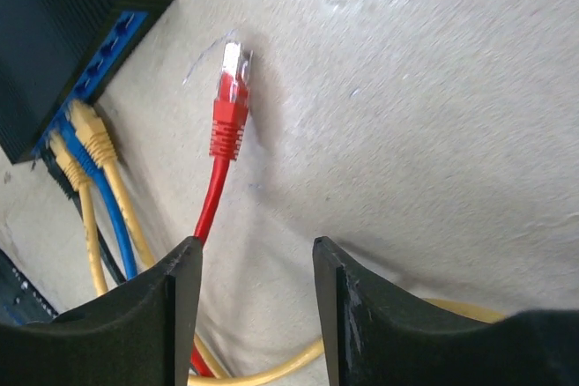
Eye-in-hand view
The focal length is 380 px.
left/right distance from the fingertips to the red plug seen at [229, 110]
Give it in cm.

1.0 centimeters to the left.

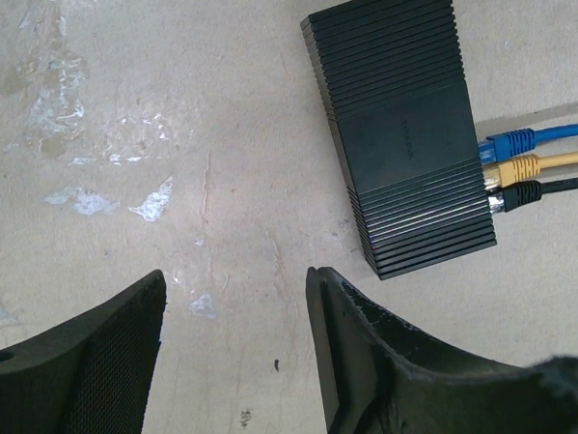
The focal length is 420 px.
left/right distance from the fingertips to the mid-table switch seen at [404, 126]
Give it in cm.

7.6 centimeters to the right.

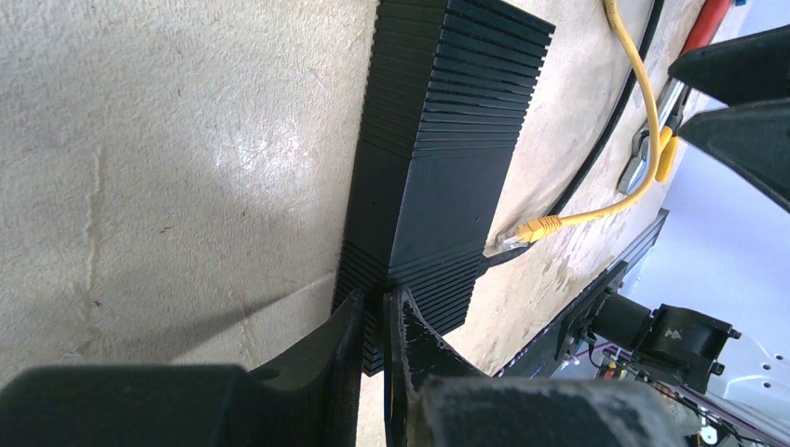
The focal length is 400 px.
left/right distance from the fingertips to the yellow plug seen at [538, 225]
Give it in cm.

10.1 centimeters to the right.

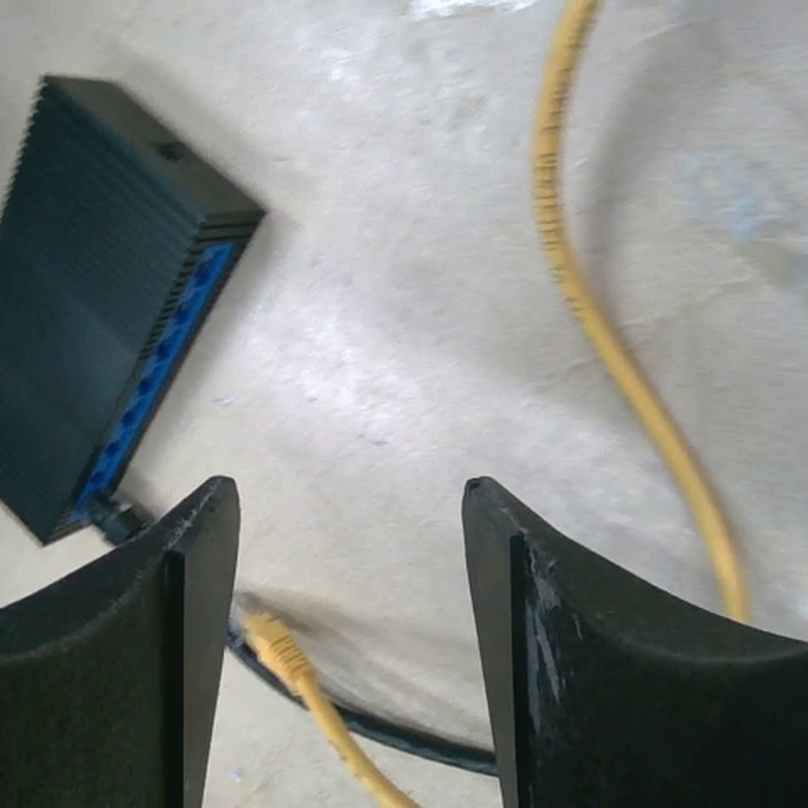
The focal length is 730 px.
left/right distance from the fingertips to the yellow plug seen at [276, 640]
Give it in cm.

2.5 centimeters to the left.

